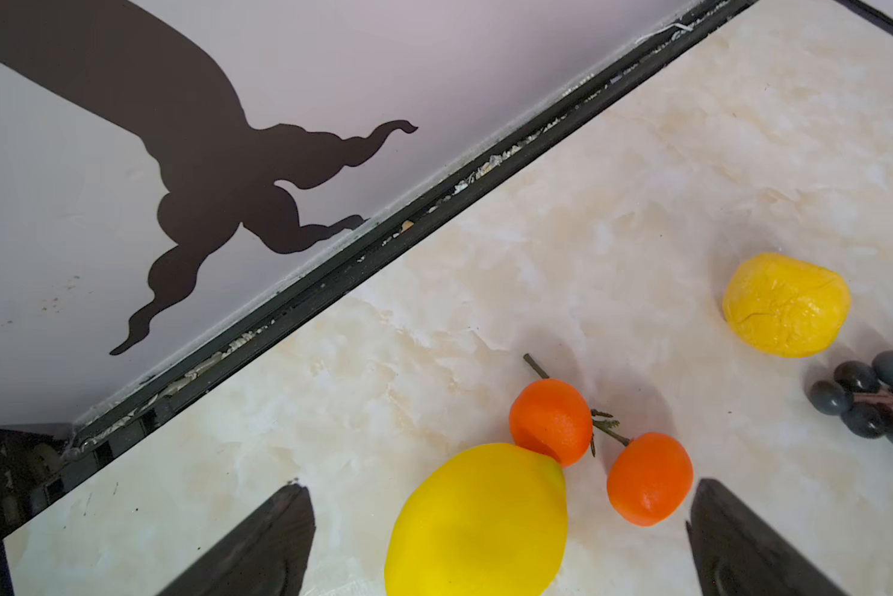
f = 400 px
> How much further along its pointing direction must the tool tip go to reach the level of the smaller lemon at pixel <786, 305> (centimeters)?
~11.6 centimeters
> I'm trying to aim at the big lemon at pixel <474, 542> — tell me the sideways and up/down shift. [centimeters]
0.8 centimeters to the left and 7.7 centimeters down
> Side offset from my fingertips to the smaller lemon at pixel <786, 305> (centimeters)?
14.9 centimeters to the right
> find the forward offset of the big lemon at pixel <474, 542> from the fingertips along the tool axis
[centimeters]
~4.0 centimeters
